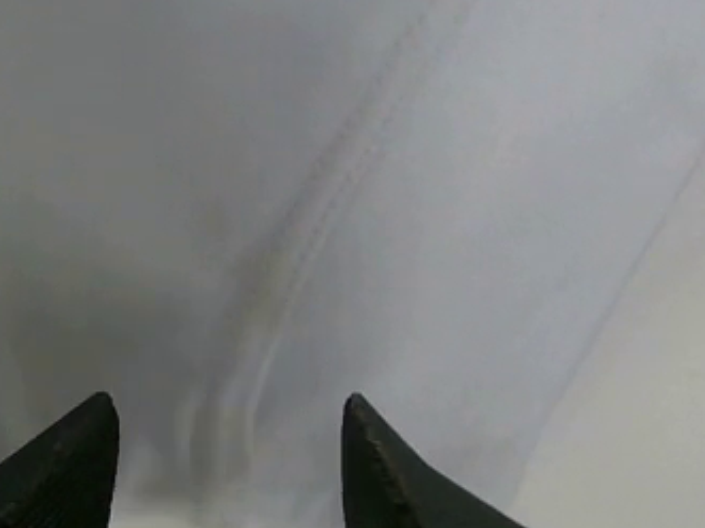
**Along the gripper's forward direction, how far do the fingertips have left to the fabric at 237,111?**
4.3 centimeters

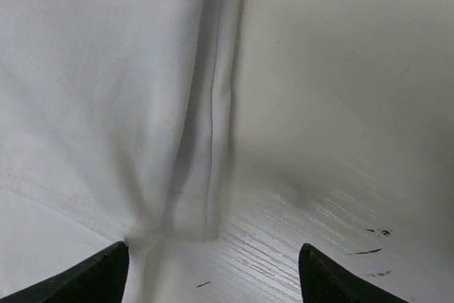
**Along the gripper's forward direction, how far do the fingertips have left to the fabric at 74,96?**
4.4 centimeters

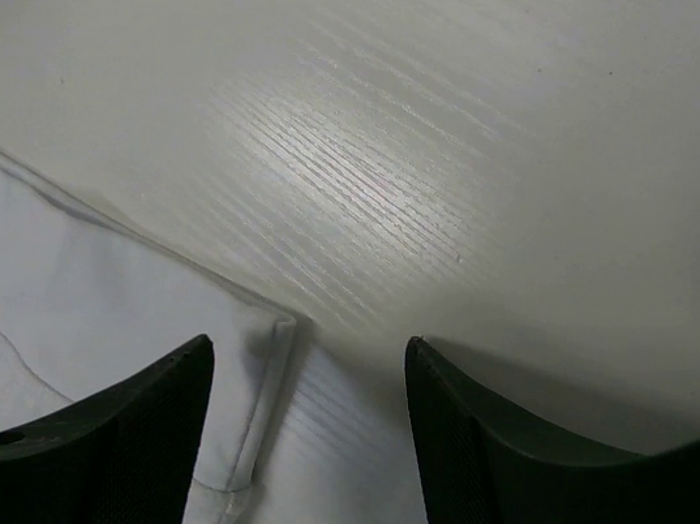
**Along the gripper's forward direction, how far do the fingertips have left to the fabric at 34,304?**
4.9 centimeters

